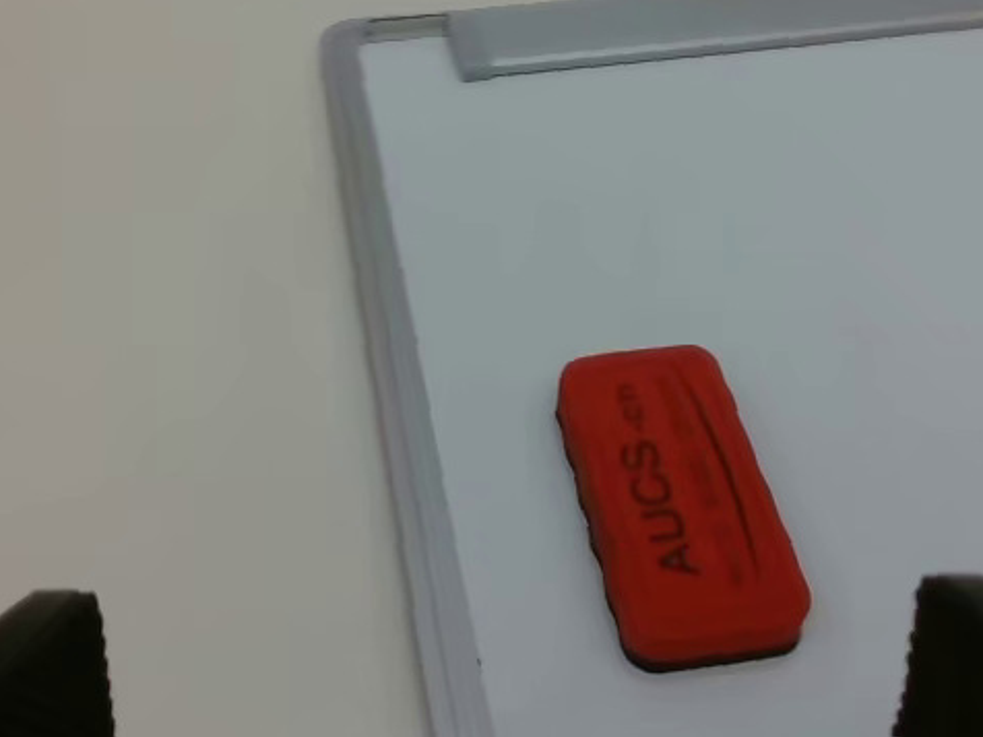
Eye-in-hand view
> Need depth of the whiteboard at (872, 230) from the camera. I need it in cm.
about 50.4 cm
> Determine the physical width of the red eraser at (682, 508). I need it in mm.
about 58 mm
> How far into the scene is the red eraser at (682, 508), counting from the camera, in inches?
about 15.6 in
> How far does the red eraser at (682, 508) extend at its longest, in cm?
about 11.0 cm
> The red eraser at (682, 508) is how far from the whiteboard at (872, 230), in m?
about 0.171 m
